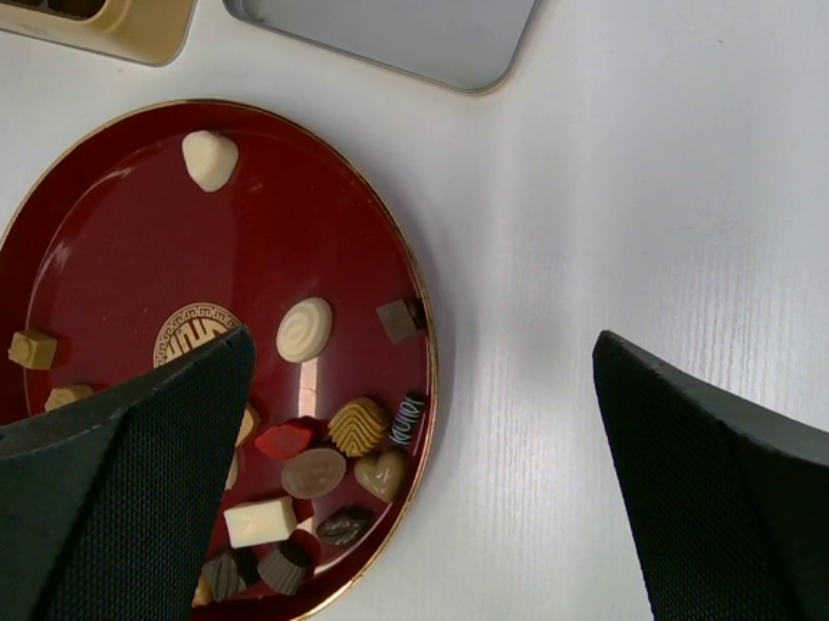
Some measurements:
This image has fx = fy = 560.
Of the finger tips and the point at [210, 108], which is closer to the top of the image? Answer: the point at [210, 108]
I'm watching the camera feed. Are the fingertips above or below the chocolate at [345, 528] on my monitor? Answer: above
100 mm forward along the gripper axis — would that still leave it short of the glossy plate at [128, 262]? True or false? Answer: true
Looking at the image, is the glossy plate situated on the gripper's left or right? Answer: left
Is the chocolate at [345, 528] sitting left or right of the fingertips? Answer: left
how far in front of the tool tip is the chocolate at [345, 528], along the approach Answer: about 6 mm
